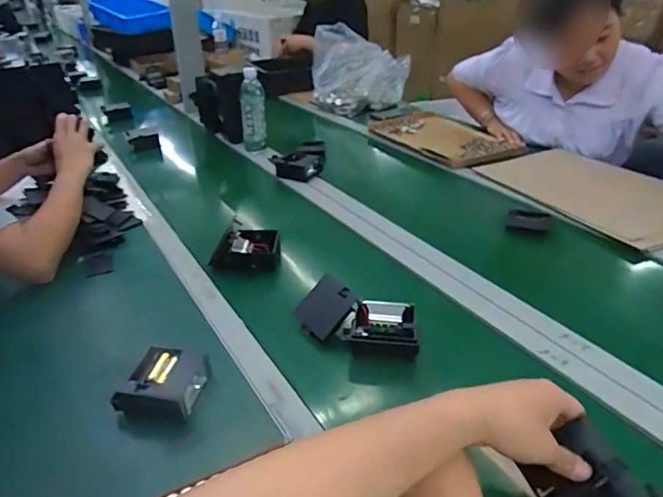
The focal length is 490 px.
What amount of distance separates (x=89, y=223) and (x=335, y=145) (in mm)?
998

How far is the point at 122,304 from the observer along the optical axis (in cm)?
80.2

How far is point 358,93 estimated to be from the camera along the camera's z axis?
1803mm

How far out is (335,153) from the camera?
1.788 m

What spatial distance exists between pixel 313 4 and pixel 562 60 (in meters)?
1.621

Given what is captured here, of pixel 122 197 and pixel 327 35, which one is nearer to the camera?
pixel 122 197

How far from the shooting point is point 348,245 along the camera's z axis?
1025mm

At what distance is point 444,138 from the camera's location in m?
1.516

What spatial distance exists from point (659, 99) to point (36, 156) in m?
1.452

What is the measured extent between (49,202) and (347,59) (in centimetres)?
119.9

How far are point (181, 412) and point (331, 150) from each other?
4.400 ft

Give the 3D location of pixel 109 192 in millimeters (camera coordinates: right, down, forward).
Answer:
(-509, -128, 1111)

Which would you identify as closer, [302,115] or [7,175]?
[7,175]

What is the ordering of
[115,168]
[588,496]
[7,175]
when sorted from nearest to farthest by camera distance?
1. [588,496]
2. [7,175]
3. [115,168]

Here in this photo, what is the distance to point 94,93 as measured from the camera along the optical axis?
223.4cm

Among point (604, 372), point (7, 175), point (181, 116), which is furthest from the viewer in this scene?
point (181, 116)

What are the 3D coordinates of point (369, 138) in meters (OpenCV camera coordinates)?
(0.117, -0.344, 1.563)

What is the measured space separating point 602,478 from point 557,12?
124.8 centimetres

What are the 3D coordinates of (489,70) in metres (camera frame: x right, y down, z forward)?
(0.457, -0.518, 1.461)

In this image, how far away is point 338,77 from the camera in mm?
1791

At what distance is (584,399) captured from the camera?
631 mm

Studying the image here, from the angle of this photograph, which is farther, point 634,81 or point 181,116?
point 181,116

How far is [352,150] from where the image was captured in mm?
1742
